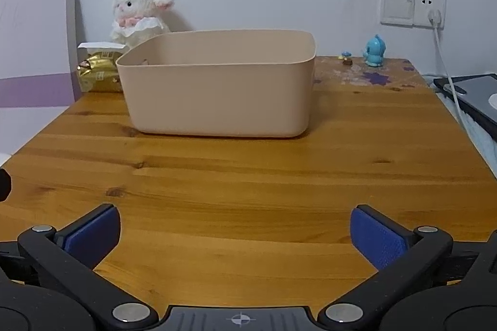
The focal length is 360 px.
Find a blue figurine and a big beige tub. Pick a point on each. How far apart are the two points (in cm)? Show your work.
Blue figurine: at (375, 48), depth ≈ 77.3 cm
Big beige tub: at (219, 83), depth ≈ 48.1 cm
Offset across the image ≈ 35.5 cm
Depth offset = 77.3 - 48.1 = 29.2 cm
Distance = sqrt(offset across the image^2 + depth offset^2) = sqrt(35.5^2 + 29.2^2) = 46.0 cm
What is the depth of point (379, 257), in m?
0.105
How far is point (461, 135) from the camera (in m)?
0.497
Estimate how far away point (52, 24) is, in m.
0.861
